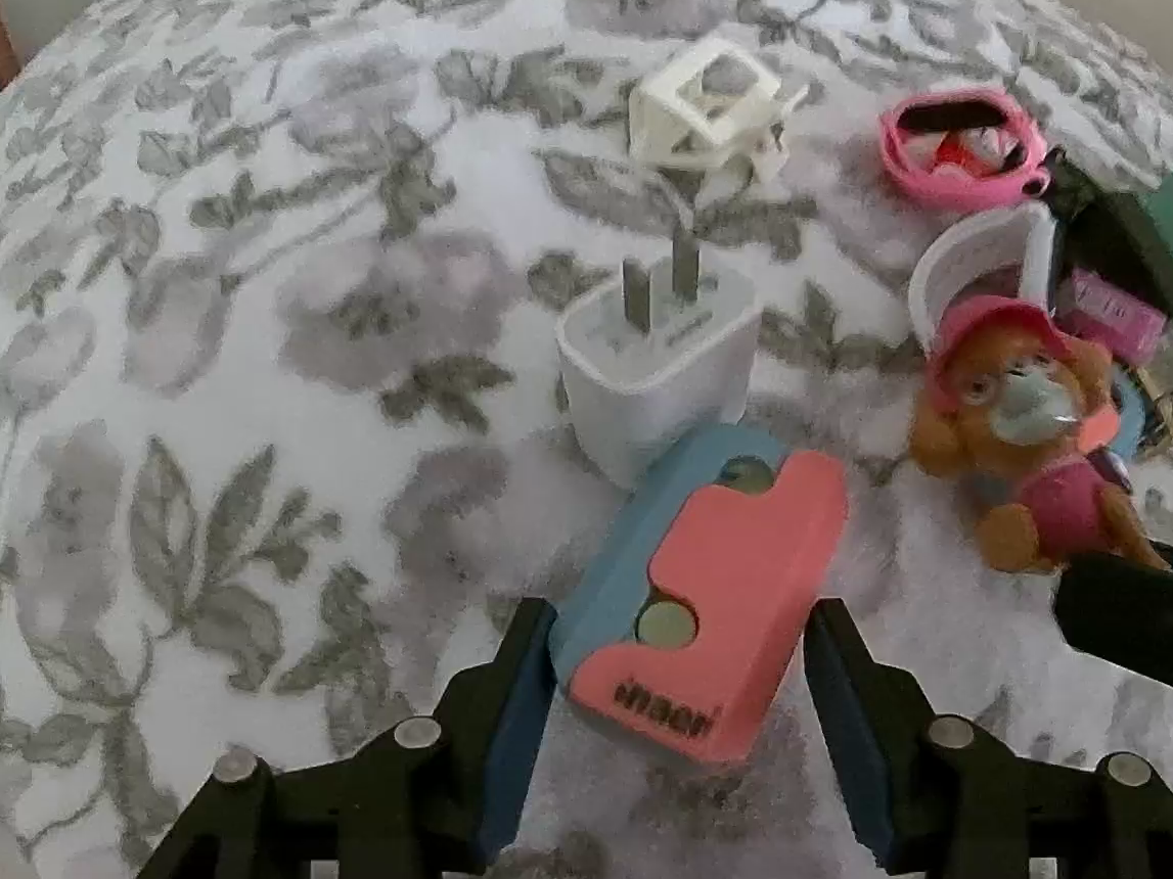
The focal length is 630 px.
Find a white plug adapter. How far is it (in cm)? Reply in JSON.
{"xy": [655, 376], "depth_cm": 11.5}
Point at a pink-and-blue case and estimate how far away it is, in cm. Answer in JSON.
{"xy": [706, 601], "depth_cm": 11.1}
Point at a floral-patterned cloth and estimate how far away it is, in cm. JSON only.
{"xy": [169, 386], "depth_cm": 14.6}
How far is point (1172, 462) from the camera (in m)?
0.18
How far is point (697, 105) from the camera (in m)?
0.18
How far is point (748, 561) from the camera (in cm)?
11.5
